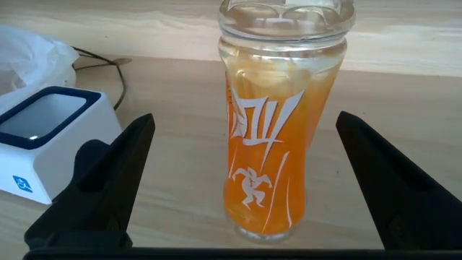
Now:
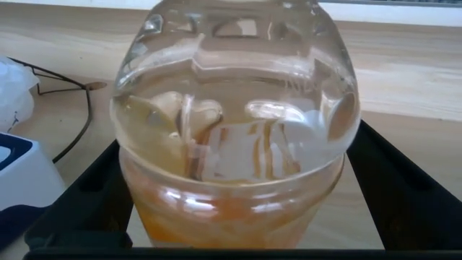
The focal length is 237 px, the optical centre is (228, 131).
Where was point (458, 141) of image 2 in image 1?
[451, 93]
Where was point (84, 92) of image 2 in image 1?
[114, 66]
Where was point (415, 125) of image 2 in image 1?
[414, 81]
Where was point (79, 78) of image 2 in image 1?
[106, 55]
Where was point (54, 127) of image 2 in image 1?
hidden
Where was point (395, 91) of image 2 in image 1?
[397, 51]
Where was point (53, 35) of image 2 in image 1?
[81, 16]
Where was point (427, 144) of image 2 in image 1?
[424, 96]
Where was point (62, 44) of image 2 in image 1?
[89, 24]
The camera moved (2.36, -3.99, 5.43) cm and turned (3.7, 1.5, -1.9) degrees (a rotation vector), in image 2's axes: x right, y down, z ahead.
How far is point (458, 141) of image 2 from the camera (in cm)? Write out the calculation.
In image 1: (451, 93)
Lens distortion: small
With the camera's turn undone = (451, 93) rotated by (-3.7, -1.5, 1.9) degrees = (439, 116)
Shift in y = 116 - 141 = -25 px
Pixels from centre = 116 - 131 = -15 px
Depth = (focal length × move down - pixels from centre × move ahead) / shift = (237 × (-3.99) - (-15) × 5.43) / (-25) = (-945.63 - (-81.45)) / (-25) = -864.18 / (-25) = 34.6 cm
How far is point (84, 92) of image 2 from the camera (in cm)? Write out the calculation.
In image 1: (114, 66)
Lens distortion: small
With the camera's turn undone = (114, 66) rotated by (-3.7, -1.5, 1.9) degrees = (110, 78)
Shift in x = 110 - 84 = 26 px
Pixels from centre = 110 - 228 = -118 px
Depth = (focal length × move right - pixels from centre × move ahead) / shift = (237 × 2.36 - (-118) × 5.43) / 26 = (559.32 - (-640.74)) / 26 = 1200.06 / 26 = 46.2 cm
